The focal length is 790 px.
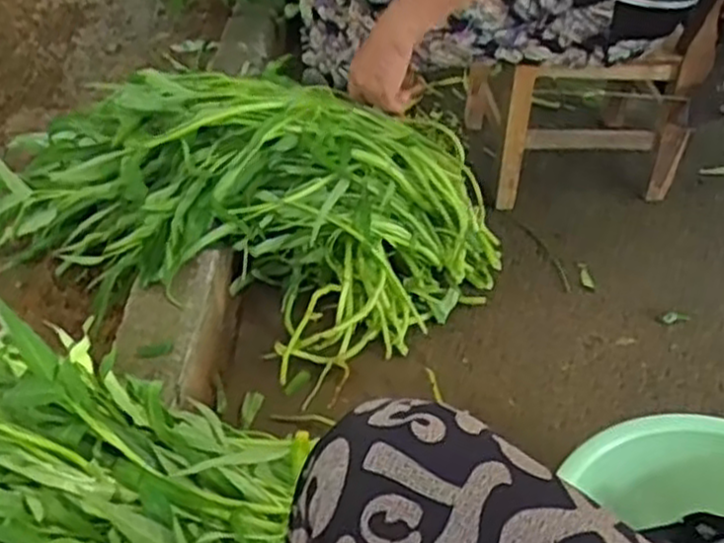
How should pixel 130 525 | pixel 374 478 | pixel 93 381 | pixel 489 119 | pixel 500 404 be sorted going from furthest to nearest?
pixel 489 119, pixel 500 404, pixel 93 381, pixel 130 525, pixel 374 478

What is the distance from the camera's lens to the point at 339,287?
1113mm

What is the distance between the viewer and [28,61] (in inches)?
66.94

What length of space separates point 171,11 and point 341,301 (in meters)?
1.103

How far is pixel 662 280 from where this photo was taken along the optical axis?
1249 mm

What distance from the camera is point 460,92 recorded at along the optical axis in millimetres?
1753

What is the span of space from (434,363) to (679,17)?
623 millimetres

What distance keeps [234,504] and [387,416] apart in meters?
0.383

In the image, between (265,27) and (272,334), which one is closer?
(272,334)

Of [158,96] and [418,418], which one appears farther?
[158,96]

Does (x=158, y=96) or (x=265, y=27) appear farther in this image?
(x=265, y=27)

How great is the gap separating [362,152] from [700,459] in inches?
23.08

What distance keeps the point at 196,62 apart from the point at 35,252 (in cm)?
67.3

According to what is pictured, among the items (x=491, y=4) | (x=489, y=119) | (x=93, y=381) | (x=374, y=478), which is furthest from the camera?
(x=489, y=119)

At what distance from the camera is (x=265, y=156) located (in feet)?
3.490

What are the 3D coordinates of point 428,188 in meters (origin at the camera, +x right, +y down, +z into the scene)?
(0.098, -0.123, 1.171)

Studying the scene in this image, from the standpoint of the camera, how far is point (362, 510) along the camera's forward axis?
37.0 centimetres

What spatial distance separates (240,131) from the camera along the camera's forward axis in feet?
3.426

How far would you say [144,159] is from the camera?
3.449ft

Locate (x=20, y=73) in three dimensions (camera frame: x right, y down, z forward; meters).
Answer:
(-0.708, -0.410, 1.655)

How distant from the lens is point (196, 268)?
3.348ft

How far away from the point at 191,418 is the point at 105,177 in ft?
1.383

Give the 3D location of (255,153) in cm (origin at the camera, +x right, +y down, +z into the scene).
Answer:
(-13.7, -15.1, 101.9)
